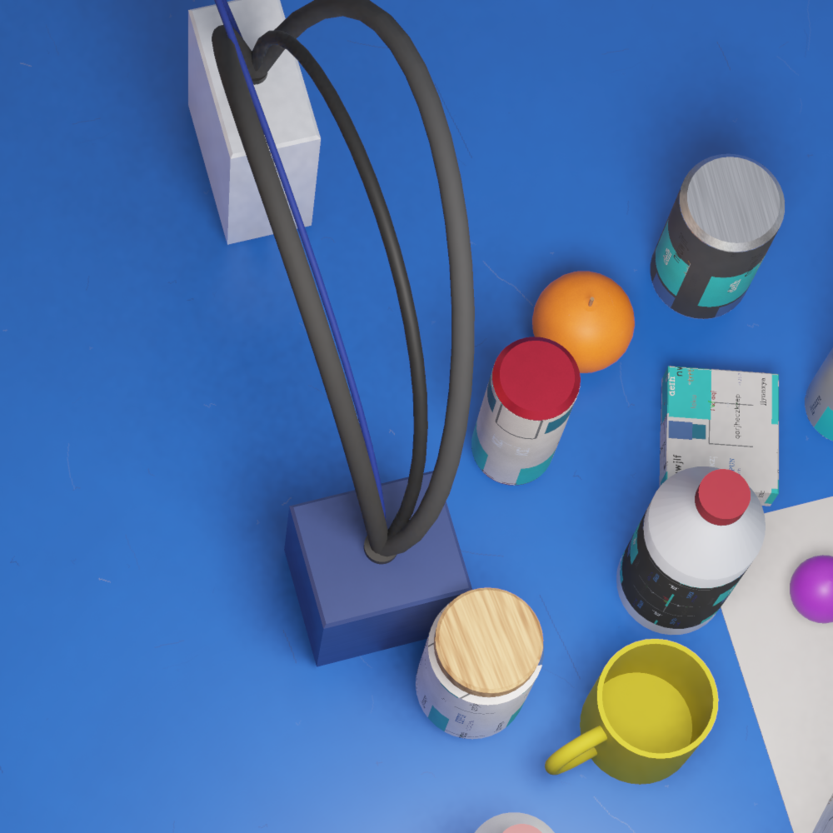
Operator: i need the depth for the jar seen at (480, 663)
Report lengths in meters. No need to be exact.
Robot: 1.6 meters, roughly.
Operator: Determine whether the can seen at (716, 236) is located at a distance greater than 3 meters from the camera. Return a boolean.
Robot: False
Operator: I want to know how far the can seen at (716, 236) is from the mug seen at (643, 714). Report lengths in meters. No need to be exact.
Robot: The distance is about 0.3 meters.
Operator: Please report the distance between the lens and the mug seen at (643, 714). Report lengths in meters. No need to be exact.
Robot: Looks like 1.7 meters.
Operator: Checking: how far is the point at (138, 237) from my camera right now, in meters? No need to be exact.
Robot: It's roughly 1.8 meters from the lens.
